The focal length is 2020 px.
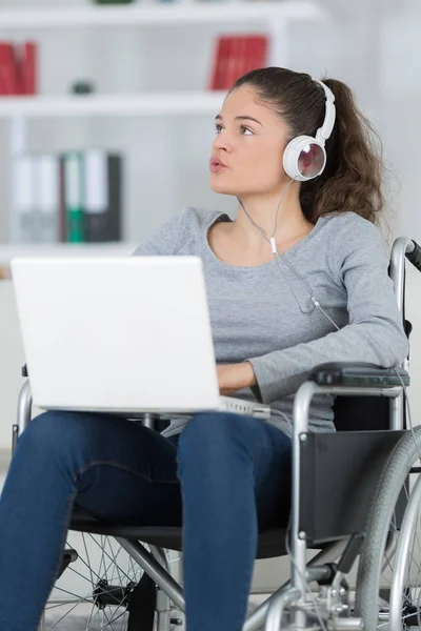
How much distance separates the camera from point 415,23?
765 cm

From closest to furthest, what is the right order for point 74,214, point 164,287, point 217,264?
1. point 164,287
2. point 217,264
3. point 74,214

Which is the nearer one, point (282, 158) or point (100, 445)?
point (100, 445)

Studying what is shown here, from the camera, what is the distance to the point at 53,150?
313 inches

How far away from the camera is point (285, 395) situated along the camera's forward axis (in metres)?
2.85

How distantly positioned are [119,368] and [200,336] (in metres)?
0.14

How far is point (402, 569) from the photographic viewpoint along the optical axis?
277 centimetres

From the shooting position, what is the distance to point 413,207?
7.66 m

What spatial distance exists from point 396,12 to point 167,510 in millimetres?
4980

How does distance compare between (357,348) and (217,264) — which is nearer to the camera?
(357,348)

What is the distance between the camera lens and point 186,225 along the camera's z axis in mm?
3542

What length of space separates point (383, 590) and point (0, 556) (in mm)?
1357

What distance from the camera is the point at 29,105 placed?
7.08 meters

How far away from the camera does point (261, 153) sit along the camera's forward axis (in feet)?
10.9

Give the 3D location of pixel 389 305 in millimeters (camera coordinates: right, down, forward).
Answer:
(266, -15, 3004)

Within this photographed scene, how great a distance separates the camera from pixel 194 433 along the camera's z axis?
100 inches

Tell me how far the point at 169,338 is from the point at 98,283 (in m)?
0.12

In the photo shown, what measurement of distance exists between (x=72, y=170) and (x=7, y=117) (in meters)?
0.66

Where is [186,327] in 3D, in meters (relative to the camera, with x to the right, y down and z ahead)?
(-0.03, 0.01, 2.45)

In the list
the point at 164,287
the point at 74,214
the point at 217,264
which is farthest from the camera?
the point at 74,214

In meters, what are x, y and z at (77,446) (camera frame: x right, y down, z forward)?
(-0.18, 0.18, 2.71)

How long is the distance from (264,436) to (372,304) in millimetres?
396

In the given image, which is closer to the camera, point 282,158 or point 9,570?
point 9,570
